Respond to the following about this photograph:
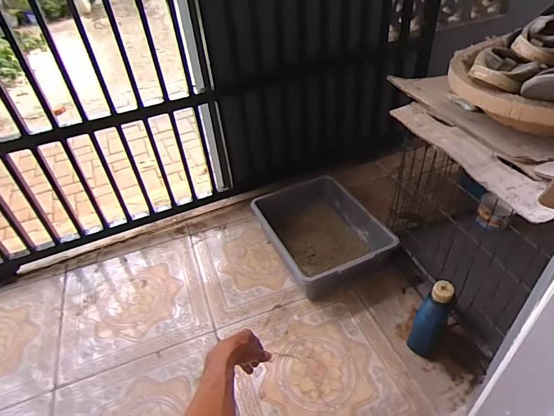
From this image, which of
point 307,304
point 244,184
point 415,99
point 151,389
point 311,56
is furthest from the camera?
point 244,184

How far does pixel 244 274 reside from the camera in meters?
1.13

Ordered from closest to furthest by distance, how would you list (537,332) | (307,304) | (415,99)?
(537,332), (415,99), (307,304)

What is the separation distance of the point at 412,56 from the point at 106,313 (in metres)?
1.36

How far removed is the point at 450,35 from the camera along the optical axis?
4.330 feet

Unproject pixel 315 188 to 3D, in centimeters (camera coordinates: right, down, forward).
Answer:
(13.2, -6.9, 127.8)

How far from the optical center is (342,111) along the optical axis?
138.7 cm

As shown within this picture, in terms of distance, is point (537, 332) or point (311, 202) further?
point (311, 202)

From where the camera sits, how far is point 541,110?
590 millimetres

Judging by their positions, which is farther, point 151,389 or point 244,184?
point 244,184

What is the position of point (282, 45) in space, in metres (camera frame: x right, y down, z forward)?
(0.017, -0.502, 1.131)

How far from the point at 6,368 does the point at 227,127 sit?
91.1 cm

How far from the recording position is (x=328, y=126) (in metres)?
1.39

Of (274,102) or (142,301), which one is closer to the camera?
(142,301)

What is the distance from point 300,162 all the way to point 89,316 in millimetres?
868

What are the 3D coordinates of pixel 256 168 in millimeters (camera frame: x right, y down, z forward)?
(-75, -144, 1347)

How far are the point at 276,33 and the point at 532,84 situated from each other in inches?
29.32

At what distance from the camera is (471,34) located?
134.7cm

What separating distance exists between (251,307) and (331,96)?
0.80m

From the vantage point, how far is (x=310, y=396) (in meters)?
0.84

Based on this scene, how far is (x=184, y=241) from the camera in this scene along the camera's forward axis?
1.26 metres

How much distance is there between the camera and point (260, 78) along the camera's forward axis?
3.769 feet

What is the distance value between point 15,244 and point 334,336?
1884 millimetres
